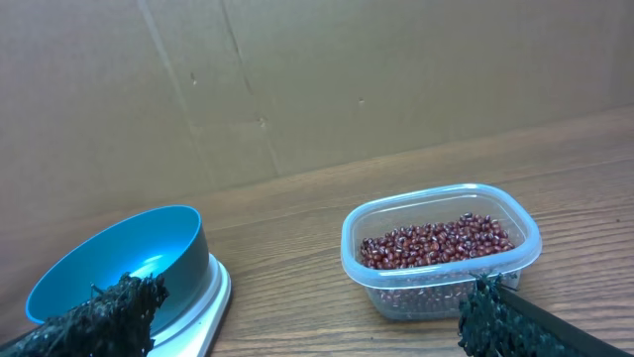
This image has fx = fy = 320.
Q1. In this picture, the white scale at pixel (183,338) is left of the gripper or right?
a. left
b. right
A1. a.

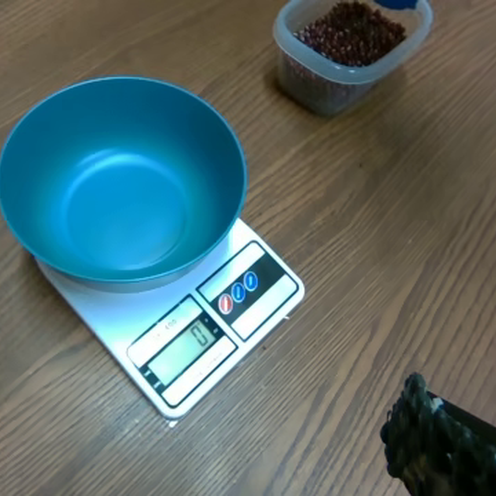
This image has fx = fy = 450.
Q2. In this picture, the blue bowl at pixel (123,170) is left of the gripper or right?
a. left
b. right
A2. a.

